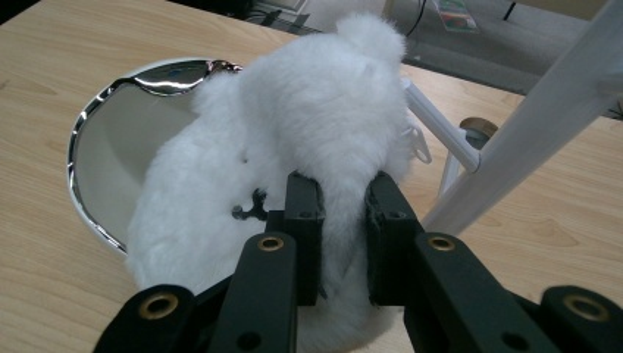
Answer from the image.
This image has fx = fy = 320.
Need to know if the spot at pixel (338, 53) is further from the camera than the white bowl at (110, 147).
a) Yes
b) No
b
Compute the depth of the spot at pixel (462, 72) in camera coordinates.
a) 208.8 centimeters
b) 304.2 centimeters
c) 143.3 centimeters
c
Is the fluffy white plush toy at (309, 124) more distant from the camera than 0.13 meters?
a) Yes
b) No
b
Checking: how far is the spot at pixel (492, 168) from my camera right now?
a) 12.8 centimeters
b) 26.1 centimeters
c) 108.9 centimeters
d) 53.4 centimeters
a
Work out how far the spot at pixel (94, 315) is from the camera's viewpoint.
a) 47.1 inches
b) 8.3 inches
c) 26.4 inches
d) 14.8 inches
b
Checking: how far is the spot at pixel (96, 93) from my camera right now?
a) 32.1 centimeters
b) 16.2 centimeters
a
